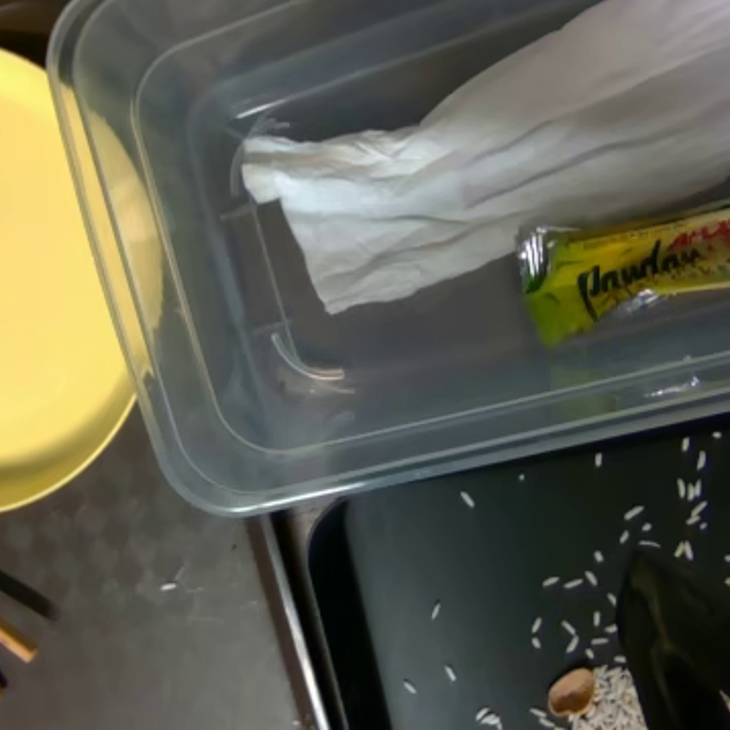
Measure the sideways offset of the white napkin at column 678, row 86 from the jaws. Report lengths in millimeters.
126 millimeters right
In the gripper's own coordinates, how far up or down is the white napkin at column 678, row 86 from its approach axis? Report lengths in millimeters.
64 millimeters up
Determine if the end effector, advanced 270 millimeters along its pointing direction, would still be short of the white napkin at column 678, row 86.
no
